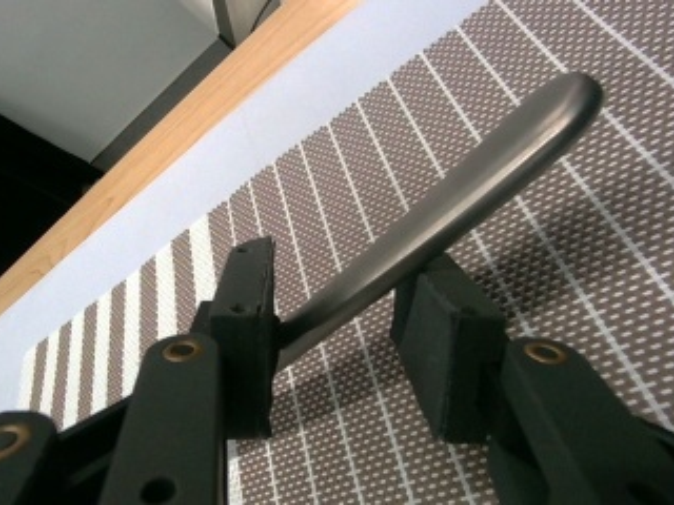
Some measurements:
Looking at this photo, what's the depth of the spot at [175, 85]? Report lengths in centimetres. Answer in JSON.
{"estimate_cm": 165.8}
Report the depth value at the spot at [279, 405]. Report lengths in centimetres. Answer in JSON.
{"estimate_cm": 13.4}
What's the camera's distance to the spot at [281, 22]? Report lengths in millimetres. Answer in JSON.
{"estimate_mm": 254}
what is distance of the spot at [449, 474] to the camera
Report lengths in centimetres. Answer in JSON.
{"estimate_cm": 10.2}
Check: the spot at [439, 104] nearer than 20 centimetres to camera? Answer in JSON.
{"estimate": true}
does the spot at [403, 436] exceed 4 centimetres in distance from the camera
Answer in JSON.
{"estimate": true}
